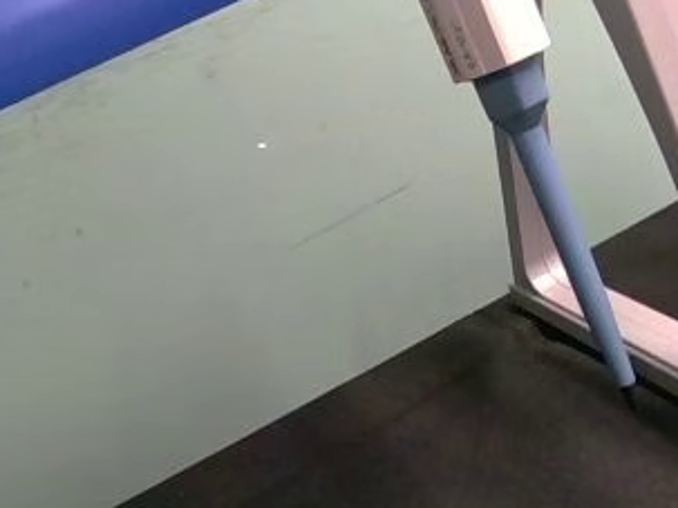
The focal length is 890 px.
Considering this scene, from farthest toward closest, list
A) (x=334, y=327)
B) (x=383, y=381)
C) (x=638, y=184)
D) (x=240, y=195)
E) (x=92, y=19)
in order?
(x=638, y=184) > (x=334, y=327) > (x=240, y=195) > (x=383, y=381) > (x=92, y=19)

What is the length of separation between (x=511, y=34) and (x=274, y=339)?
0.550 metres

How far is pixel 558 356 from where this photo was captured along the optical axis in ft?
1.254

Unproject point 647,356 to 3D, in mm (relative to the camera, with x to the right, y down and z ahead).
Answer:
(121, 41, 353)

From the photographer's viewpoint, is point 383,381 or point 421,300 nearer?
point 383,381

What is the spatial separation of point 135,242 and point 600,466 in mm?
448

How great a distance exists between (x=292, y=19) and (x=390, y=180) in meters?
0.161

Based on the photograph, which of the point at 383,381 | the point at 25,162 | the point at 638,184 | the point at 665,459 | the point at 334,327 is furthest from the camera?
the point at 638,184

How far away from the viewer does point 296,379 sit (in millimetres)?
777

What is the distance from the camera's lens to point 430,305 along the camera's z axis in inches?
31.95

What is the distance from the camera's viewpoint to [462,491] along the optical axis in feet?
1.105

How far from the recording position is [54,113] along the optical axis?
0.632 meters

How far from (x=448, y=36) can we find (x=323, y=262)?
0.519 meters

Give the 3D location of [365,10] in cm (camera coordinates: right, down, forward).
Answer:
(2.1, -19.4, 70.5)

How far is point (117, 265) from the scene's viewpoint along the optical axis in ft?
2.235

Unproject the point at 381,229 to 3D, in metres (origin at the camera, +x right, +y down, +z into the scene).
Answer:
(0.036, -0.021, 0.767)

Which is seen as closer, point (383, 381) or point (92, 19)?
point (92, 19)

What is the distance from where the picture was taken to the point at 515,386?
1.244ft

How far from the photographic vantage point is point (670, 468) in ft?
1.015

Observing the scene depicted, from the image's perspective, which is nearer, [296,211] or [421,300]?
[296,211]

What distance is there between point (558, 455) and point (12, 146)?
0.458 meters

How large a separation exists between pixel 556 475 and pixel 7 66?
0.234 metres

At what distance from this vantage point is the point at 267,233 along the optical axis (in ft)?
2.376
